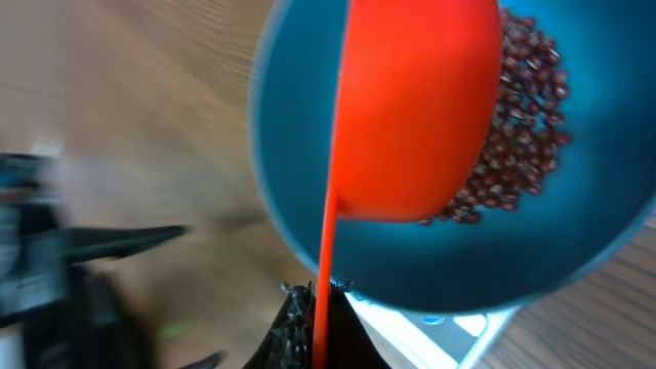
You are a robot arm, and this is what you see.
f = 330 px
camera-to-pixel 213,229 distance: 0.37 m
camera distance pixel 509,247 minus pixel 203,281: -0.24 m
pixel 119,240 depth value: 0.23 m
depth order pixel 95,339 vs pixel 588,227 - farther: Pixel 95,339
